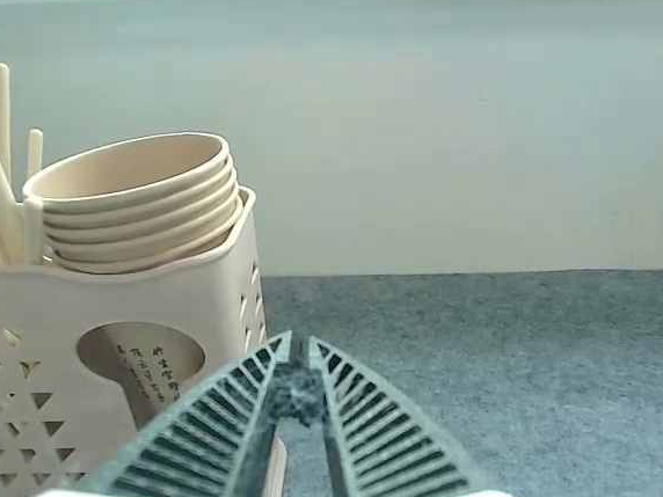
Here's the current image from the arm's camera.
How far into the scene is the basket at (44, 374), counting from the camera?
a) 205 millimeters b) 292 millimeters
a)

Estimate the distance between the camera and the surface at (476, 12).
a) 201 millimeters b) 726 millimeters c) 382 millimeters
c)

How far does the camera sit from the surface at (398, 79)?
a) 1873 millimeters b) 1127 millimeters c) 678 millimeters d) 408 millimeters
d)

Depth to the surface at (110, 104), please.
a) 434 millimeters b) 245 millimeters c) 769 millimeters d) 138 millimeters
a)

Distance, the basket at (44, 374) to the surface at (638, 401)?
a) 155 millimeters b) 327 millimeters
b)

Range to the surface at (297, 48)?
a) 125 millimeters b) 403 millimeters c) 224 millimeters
b)

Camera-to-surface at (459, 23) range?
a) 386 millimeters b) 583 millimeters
a)

